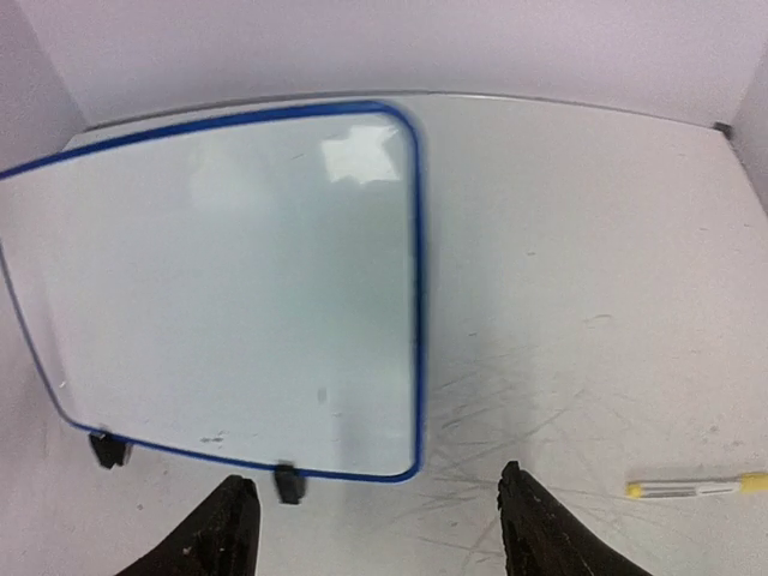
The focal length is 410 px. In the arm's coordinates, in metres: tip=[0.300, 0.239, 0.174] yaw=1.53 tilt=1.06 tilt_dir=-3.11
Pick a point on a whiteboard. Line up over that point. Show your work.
Whiteboard: pixel (214, 273)
Spot straight below the gripper: (416, 518)
Error right in the image ≈ -0.092 m
Error up in the image ≈ 0.110 m
Image right, in the arm's axes = (cos(yaw), sin(yaw)) = (cos(1.53), sin(1.53)) = (0.041, 0.999)
Image up, in the arm's axes = (-sin(yaw), cos(yaw)) = (-0.999, 0.041)
Move = error right × image right + error up × image up = -0.092 × (0.041, 0.999) + 0.110 × (-0.999, 0.041) = (-0.114, -0.087) m
Goal = tip + move = (0.300, 0.239) + (-0.114, -0.087) = (0.186, 0.152) m
Distance to move = √((-0.114)² + (-0.087)²) = 0.143 m
Lined up to begin with (within 0.02 m)? 0.143 ≥ 0.02, so no
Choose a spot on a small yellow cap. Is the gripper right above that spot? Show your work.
Small yellow cap: pixel (633, 489)
Spot straight below the gripper: (416, 518)
Error right in the image ≈ 0.152 m
Error up in the image ≈ 0.000 m
Image right, in the arm's axes = (cos(yaw), sin(yaw)) = (cos(1.53), sin(1.53)) = (0.041, 0.999)
Image up, in the arm's axes = (-sin(yaw), cos(yaw)) = (-0.999, 0.041)
Move = error right × image right + error up × image up = 0.152 × (0.041, 0.999) + 0.000 × (-0.999, 0.041) = (0.006, 0.152) m
Goal = tip + move = (0.300, 0.239) + (0.006, 0.152) = (0.306, 0.391) m
Distance to move = √(0.006² + 0.152²) = 0.152 m
Lined up (within 0.02 m)? 0.152 ≥ 0.02, so no
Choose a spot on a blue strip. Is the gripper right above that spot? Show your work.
Blue strip: pixel (366, 107)
Spot straight below the gripper: (416, 518)
Error right in the image ≈ -0.003 m
Error up in the image ≈ 0.139 m
Image right, in the arm's axes = (cos(yaw), sin(yaw)) = (cos(1.53), sin(1.53)) = (0.041, 0.999)
Image up, in the arm's axes = (-sin(yaw), cos(yaw)) = (-0.999, 0.041)
Move = error right × image right + error up × image up = -0.003 × (0.041, 0.999) + 0.139 × (-0.999, 0.041) = (-0.139, 0.003) m
Goal = tip + move = (0.300, 0.239) + (-0.139, 0.003) = (0.161, 0.242) m
Distance to move = √((-0.139)² + 0.003²) = 0.139 m
Lined up (within 0.02 m)? 0.139 ≥ 0.02, so no
